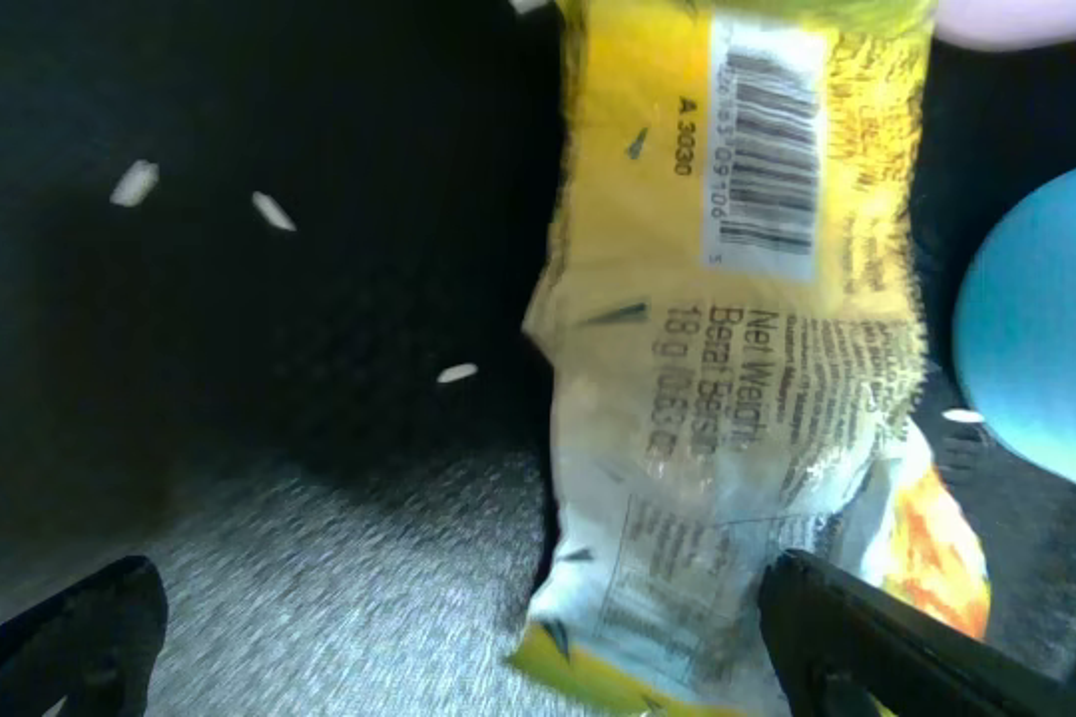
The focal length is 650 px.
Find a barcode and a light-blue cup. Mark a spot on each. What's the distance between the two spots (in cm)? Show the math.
Barcode: at (772, 210), depth ≈ 8.8 cm
Light-blue cup: at (1025, 335), depth ≈ 10.6 cm
Offset in the image plane ≈ 5.3 cm
Depth offset = 10.6 − 8.8 = 1.8 cm
Total distance = √(offset in the image plane² + depth offset²) = √(5.3² + 1.8²) = 5.6 cm
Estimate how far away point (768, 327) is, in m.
0.087
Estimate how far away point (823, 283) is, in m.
0.088
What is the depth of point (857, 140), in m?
0.090
